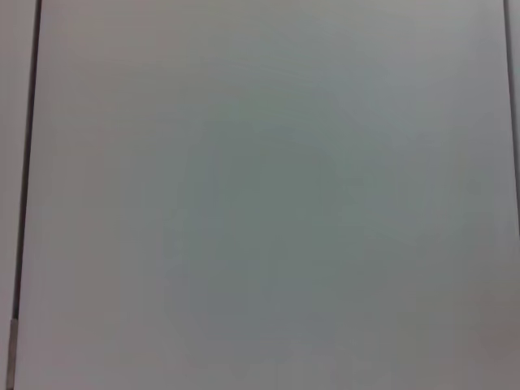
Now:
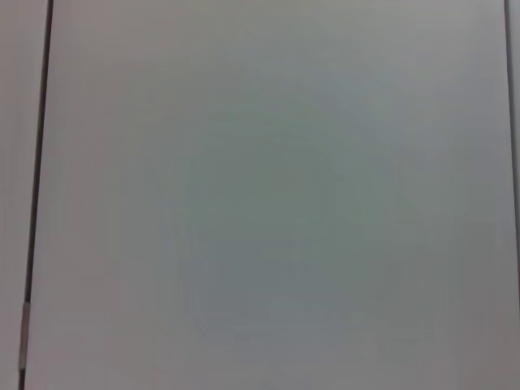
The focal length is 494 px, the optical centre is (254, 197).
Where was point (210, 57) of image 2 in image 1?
[204, 61]
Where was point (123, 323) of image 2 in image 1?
[116, 339]
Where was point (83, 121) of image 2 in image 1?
[72, 129]
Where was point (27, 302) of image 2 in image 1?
[15, 319]
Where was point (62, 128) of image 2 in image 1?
[50, 137]
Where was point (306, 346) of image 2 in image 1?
[307, 359]
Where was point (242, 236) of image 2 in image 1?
[239, 245]
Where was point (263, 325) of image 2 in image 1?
[262, 338]
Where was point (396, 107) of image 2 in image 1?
[395, 111]
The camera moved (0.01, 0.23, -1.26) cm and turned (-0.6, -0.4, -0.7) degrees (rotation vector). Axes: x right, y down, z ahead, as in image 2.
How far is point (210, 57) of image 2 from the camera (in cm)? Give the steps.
Match in image 1: (204, 61)
Lens distortion: small
Corrected for the turn = (204, 61) rotated by (0.6, 0.4, 0.7) degrees = (209, 55)
Shift in y = 55 - 57 = -2 px, too small to triangulate
Estimated depth ~ 40.2 cm
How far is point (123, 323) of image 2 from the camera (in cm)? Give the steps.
Match in image 1: (116, 339)
Lens distortion: small
Corrected for the turn = (116, 339) rotated by (0.6, 0.4, 0.7) degrees = (118, 331)
Shift in y = 331 - 323 = 8 px, too small to triangulate
Estimated depth ~ 36.1 cm
